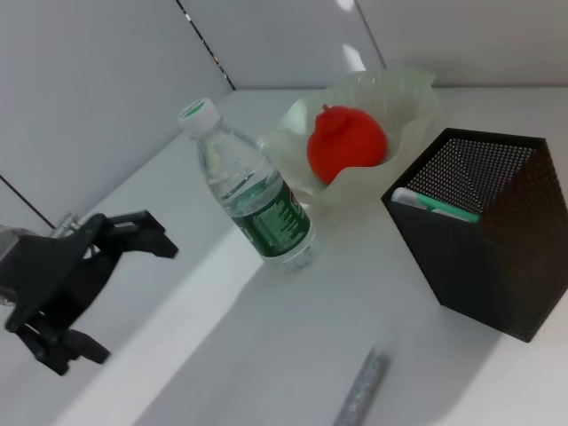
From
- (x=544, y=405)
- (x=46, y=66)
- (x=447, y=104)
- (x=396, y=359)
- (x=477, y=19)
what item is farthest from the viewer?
(x=46, y=66)

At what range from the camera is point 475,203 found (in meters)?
0.387

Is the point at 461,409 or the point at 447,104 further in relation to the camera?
the point at 447,104

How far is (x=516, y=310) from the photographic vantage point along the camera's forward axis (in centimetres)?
32.4

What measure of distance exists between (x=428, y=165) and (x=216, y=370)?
9.79 inches

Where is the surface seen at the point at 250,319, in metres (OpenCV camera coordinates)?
(-0.035, 0.096, 0.486)

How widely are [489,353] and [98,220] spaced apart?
0.288 meters

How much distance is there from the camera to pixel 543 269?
33.0cm

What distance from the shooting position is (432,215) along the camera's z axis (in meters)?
0.305

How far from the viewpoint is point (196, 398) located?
17.58 inches

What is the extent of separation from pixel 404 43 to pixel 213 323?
374 mm

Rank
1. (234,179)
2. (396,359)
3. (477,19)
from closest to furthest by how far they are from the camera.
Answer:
(396,359) → (234,179) → (477,19)

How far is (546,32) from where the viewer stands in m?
0.484

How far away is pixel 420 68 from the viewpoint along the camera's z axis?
0.628 metres

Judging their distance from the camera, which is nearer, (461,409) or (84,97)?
(461,409)

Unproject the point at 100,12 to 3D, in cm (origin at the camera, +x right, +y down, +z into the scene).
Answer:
(-29.4, -31.3, 84.4)

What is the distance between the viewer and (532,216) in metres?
0.310

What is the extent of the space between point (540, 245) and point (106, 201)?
2.371 ft

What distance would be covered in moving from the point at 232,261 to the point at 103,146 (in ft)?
1.426

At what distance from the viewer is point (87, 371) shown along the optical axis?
554 millimetres

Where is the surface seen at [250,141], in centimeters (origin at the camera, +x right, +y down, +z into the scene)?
(-3.3, -6.2, 45.9)

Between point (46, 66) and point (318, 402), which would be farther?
point (46, 66)
